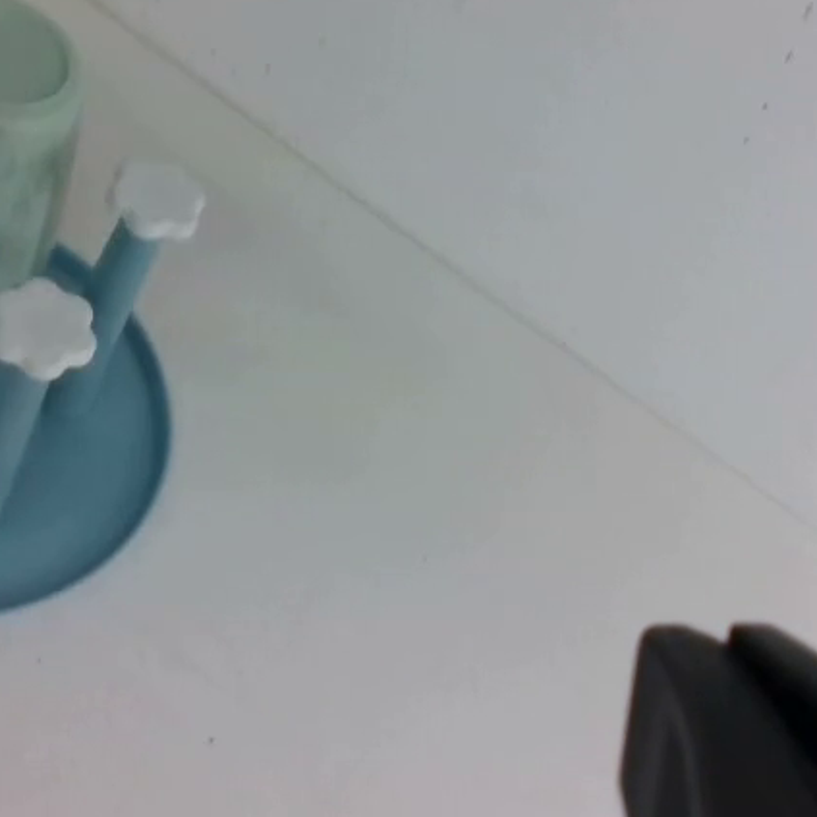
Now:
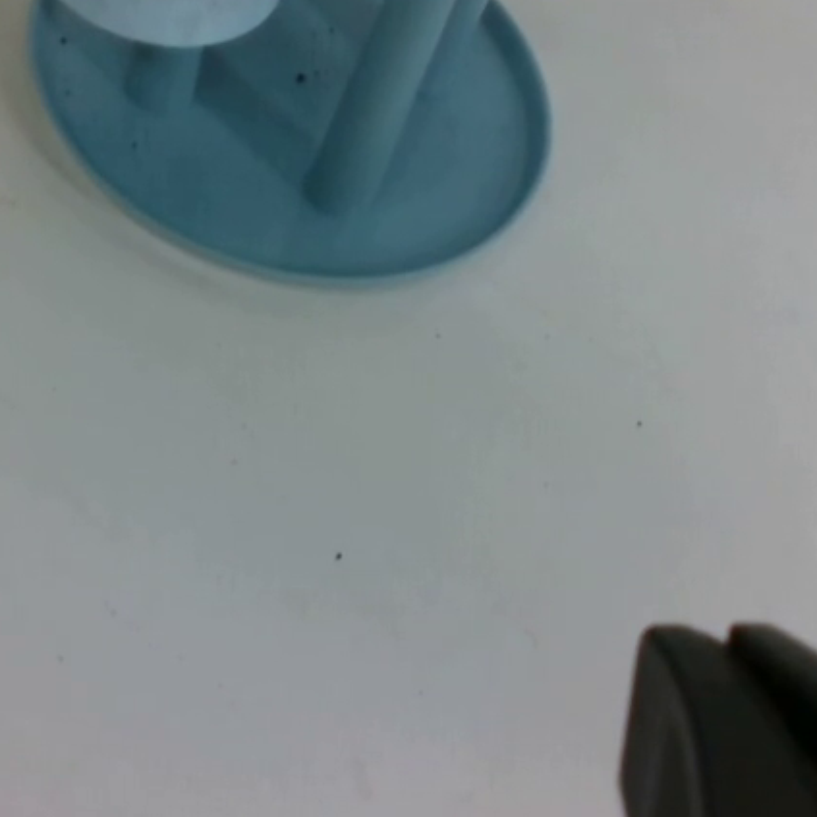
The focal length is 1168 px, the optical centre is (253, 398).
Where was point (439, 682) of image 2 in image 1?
out of view
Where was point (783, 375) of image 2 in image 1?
[347, 684]
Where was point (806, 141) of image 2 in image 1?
[405, 451]
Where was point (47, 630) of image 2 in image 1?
out of view
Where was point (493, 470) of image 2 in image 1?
[71, 795]
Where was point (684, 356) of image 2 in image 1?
[263, 670]
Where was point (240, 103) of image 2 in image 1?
out of view
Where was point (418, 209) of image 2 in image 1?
[40, 532]
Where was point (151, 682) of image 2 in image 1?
out of view
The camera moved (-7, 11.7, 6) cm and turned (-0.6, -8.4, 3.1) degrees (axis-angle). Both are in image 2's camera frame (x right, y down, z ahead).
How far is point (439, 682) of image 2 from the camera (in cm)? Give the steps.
Match in image 1: out of view, so can't triangulate
Depth by eye ≈ 33.0 cm
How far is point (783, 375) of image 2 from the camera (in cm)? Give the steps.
Match in image 1: (347, 684)
Lens distortion: small
Corrected for the turn = (347, 684) rotated by (0.6, 8.4, -3.1) degrees = (538, 667)
Disparity in y = 667 − 375 = 292 px
Pixels from centre = 667 − 398 = 269 px
Depth = (focal length × move down − pixels from centre × move ahead) / disparity = (1168 × 11.7 − 269 × 6) / 292 = (13665.6 − 1614) / 292 = 12051.6 / 292 = 41.3 cm
